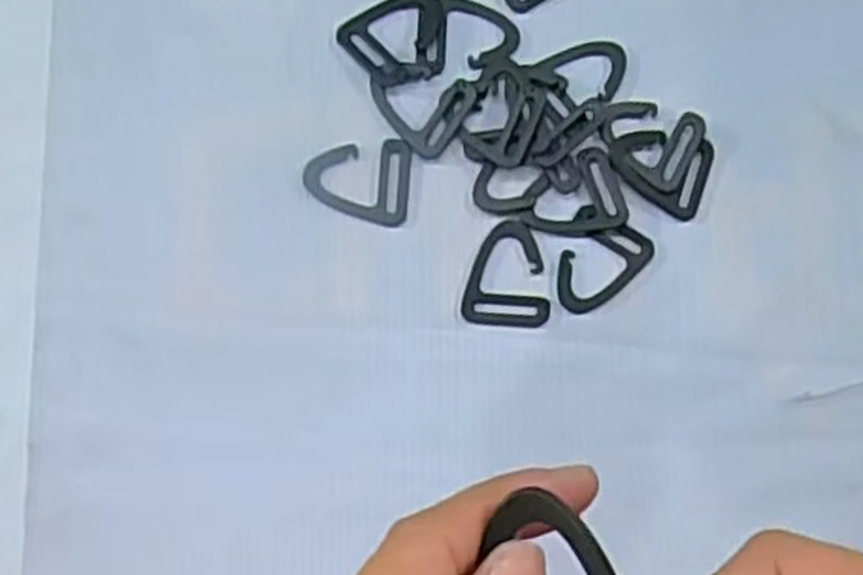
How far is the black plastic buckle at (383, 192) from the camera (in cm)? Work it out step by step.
Edge pixels: (302, 182), (410, 182)
Physical size: about 4.5 cm
Size in pixels = 410 - 302 = 108 px
Focal length: about 970 px
Depth = focal length * physical size / size in pixels = 970 * 4.5 / 108 = 40.4 cm
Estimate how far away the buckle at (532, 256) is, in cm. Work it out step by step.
Edge pixels: (505, 220), (505, 327)
Physical size: about 4.4 cm
Size in pixels = 327 - 220 = 107 px
Depth = focal length * physical size / size in pixels = 970 * 4.4 / 107 = 39.9 cm
